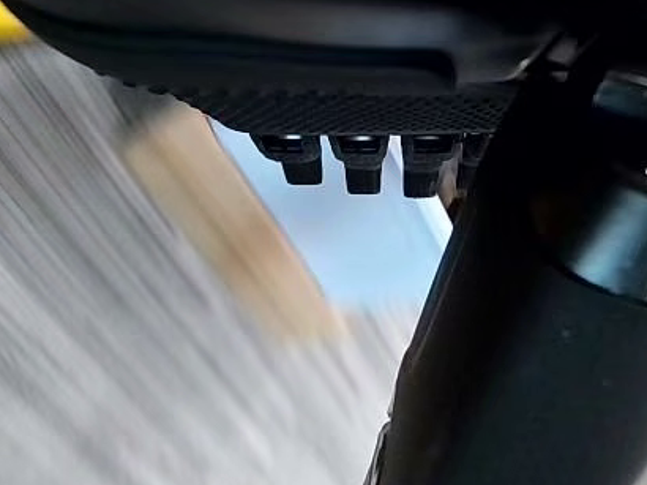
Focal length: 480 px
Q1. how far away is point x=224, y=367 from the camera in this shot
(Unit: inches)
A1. approximately 38 inches

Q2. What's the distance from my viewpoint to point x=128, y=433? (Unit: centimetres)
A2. approximately 78 centimetres

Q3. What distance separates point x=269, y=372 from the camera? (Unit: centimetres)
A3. approximately 104 centimetres

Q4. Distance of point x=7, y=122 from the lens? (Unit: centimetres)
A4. approximately 76 centimetres

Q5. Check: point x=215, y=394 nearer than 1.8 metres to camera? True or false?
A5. true

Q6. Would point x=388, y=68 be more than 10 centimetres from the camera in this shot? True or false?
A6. false

